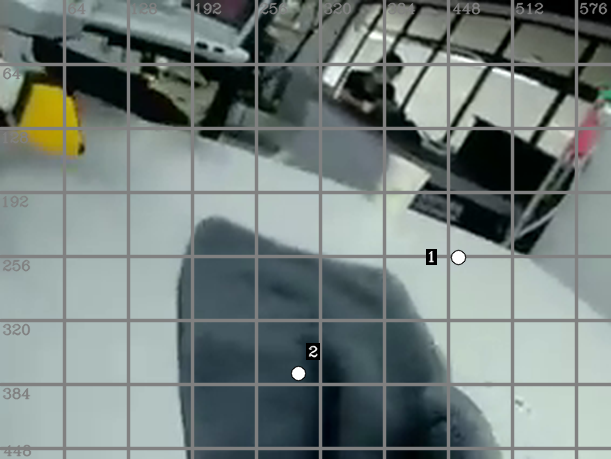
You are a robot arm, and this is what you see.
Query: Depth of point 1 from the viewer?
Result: 2.2 feet
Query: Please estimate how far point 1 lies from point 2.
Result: 1.7 feet
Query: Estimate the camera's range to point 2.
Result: 0.8 feet
